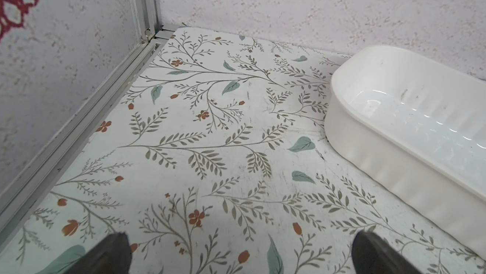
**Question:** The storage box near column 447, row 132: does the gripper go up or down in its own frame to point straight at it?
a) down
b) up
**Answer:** a)

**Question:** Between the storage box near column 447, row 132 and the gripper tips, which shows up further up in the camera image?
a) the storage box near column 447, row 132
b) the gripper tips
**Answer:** a)

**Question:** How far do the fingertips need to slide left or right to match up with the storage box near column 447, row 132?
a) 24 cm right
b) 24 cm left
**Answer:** a)

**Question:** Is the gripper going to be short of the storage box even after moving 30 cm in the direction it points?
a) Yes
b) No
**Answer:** b)

